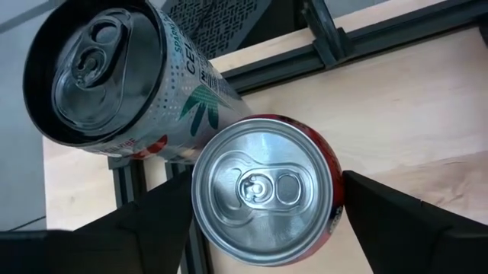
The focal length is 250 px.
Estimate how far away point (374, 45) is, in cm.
19.4
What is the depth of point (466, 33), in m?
0.181
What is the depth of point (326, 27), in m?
0.187
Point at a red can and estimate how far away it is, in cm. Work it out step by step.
Pixel: (259, 202)
Edges: (193, 206), (332, 178)
Size in pixels = sqrt((332 - 193)**2 + (206 - 178)**2) = 142 px
True size ~ 5.0 cm
Depth = focal length * true size / size in pixels = 250 * 5.0 / 142 = 8.8 cm
